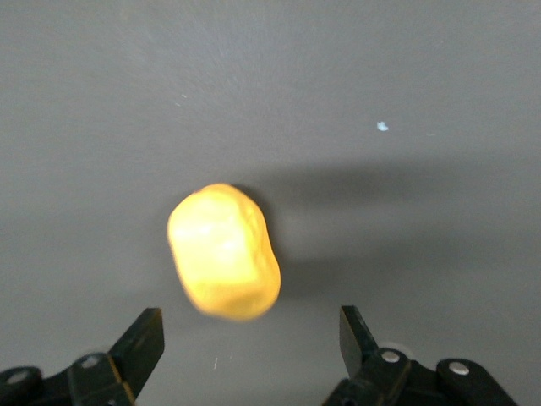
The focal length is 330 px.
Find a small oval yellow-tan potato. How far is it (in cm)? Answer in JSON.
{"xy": [224, 251], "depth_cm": 18.8}
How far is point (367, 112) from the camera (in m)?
0.213
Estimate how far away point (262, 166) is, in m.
0.221
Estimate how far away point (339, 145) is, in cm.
21.8
